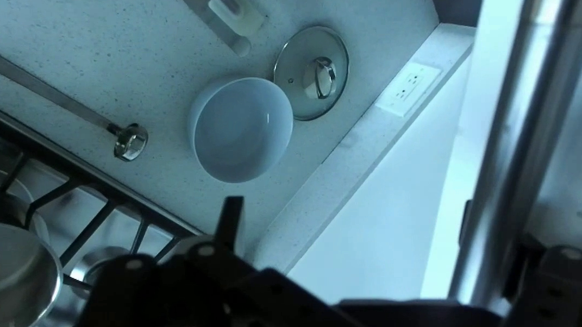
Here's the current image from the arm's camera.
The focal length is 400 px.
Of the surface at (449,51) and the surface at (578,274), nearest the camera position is the surface at (578,274).
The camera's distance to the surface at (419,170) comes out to 73.1 cm.
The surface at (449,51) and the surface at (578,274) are 79.6 cm apart.
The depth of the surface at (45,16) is 46.8 cm.
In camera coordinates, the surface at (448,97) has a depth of 78.3 cm.
